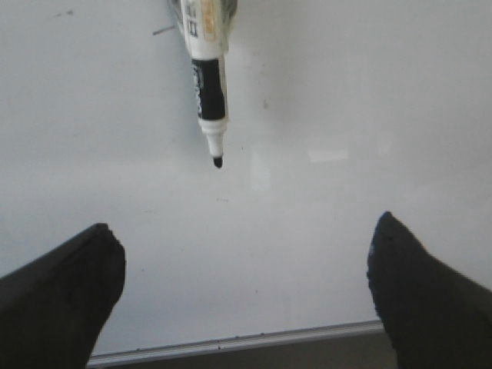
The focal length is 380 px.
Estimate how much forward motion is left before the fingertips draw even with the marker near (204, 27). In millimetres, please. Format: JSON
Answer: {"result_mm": 65}
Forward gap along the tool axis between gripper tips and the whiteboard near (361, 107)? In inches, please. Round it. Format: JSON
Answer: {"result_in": 4}
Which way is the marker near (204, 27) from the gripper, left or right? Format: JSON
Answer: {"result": "left"}
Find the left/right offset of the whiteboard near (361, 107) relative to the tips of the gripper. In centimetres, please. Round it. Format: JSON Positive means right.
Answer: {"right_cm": 7}
